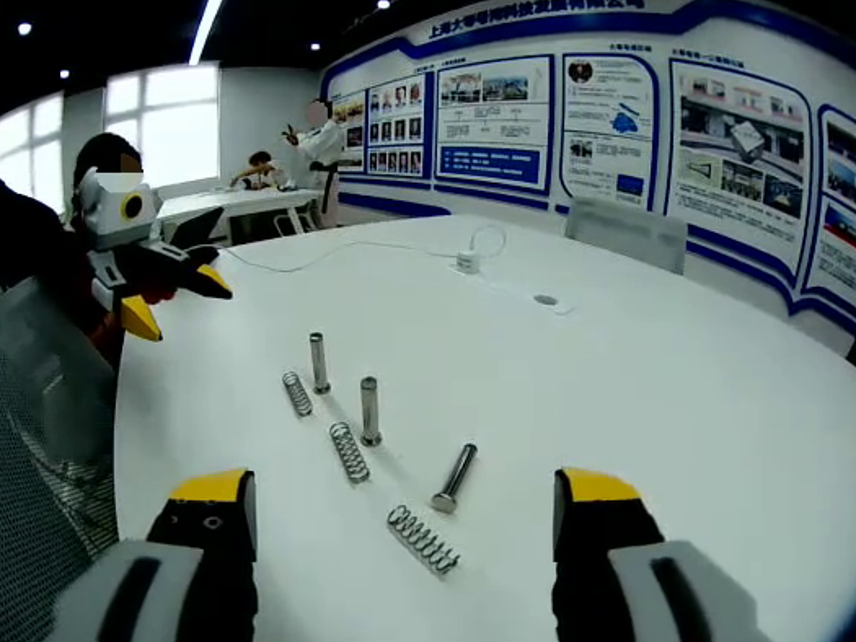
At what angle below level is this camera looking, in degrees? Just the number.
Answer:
26
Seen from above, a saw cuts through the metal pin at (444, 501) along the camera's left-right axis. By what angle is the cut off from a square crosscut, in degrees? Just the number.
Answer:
26
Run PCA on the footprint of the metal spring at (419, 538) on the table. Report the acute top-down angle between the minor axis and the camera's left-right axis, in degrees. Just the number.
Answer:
46
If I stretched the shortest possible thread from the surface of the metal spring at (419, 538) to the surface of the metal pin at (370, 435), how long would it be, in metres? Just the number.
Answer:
0.061
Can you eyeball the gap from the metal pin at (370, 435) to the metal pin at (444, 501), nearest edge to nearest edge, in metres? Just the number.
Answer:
0.061
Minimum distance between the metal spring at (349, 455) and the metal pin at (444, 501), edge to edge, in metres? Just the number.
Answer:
0.049
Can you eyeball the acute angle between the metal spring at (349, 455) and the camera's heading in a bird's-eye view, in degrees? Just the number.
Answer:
30
